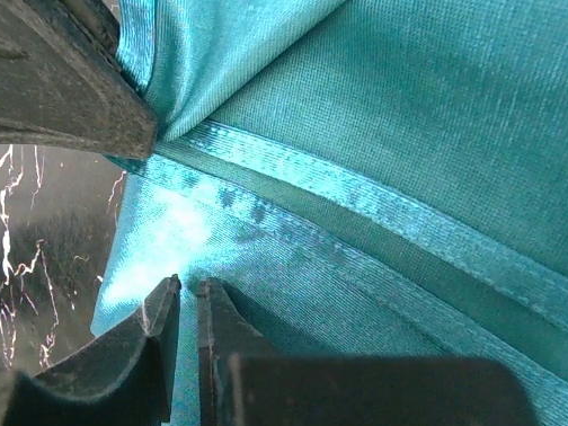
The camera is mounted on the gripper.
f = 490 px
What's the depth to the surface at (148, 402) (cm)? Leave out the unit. 9.4
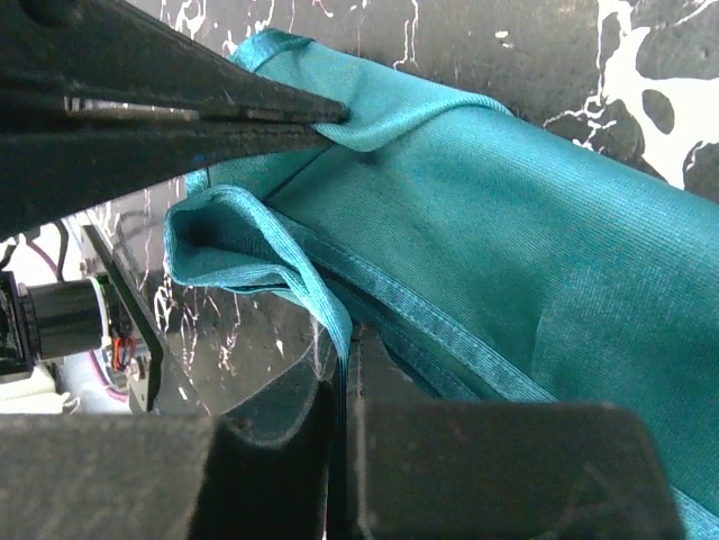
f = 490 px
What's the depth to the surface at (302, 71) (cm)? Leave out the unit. 15.6
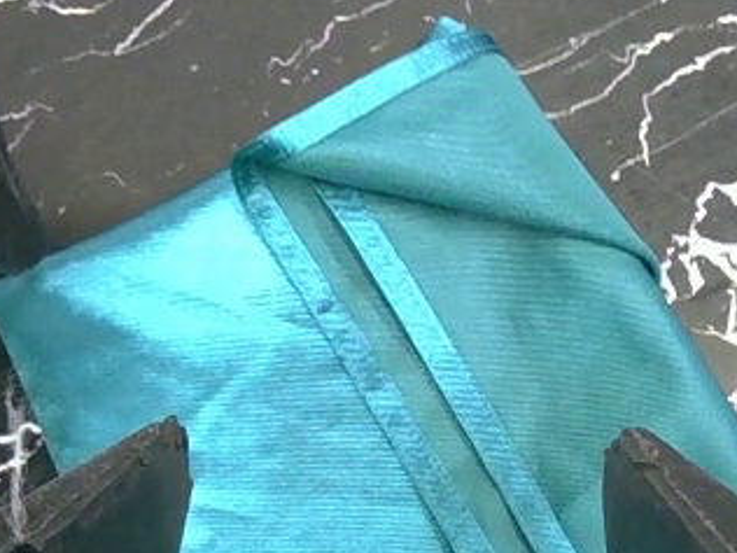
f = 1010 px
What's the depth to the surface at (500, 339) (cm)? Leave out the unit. 25.8
